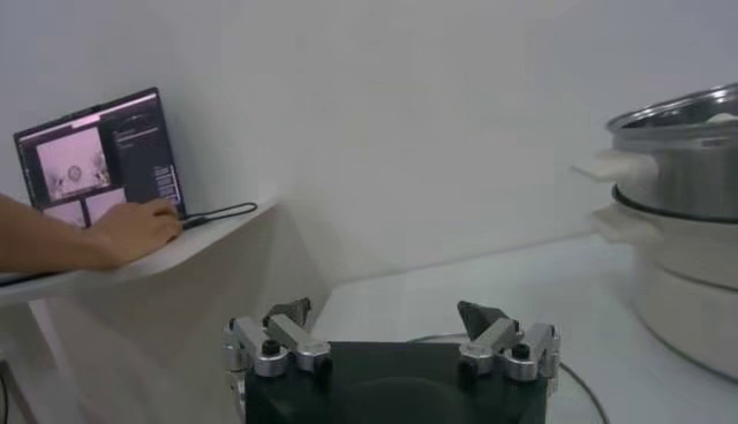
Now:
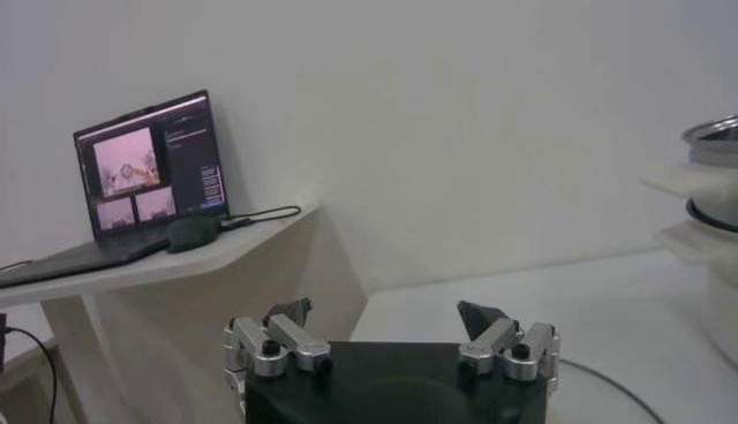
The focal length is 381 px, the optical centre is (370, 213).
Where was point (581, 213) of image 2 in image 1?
[530, 200]
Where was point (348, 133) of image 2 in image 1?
[304, 128]
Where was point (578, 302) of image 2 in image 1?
[526, 284]
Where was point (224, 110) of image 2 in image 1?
[177, 107]
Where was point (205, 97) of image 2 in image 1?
[156, 94]
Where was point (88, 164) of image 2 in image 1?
[31, 167]
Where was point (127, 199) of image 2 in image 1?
[76, 203]
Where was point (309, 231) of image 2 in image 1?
[268, 226]
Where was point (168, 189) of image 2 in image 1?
[121, 190]
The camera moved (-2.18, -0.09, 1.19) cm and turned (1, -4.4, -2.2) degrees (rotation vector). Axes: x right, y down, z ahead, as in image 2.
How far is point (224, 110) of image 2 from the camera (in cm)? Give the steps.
Match in image 1: (177, 107)
Lens distortion: small
Without the rotation = (177, 107) rotated by (-1, 4.4, 2.2) degrees = (217, 111)
Disparity in x = 217 − 224 = -7 px, too small to triangulate
Estimated depth ≈ 75.4 cm
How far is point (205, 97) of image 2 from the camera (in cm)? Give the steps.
Match in image 1: (156, 94)
Lens distortion: small
Without the rotation = (156, 94) rotated by (-1, 4.4, 2.2) degrees = (198, 98)
Disparity in x = 198 − 205 = -7 px, too small to triangulate
Estimated depth ≈ 73.3 cm
